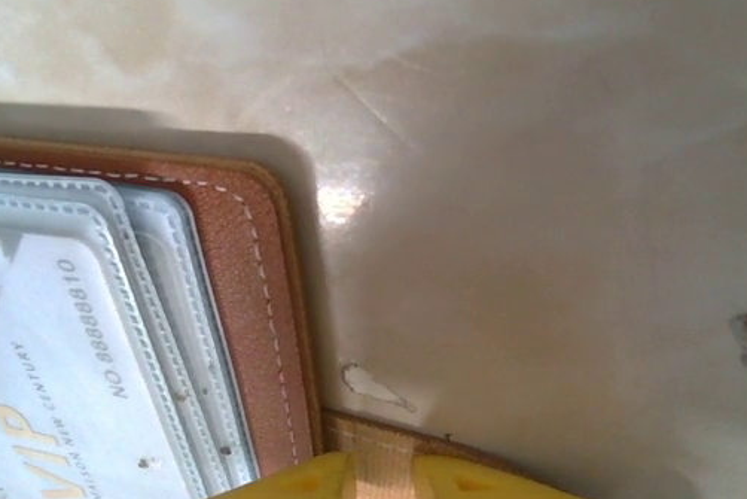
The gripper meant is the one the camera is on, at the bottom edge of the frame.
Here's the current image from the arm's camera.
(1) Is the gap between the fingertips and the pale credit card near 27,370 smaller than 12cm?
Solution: yes
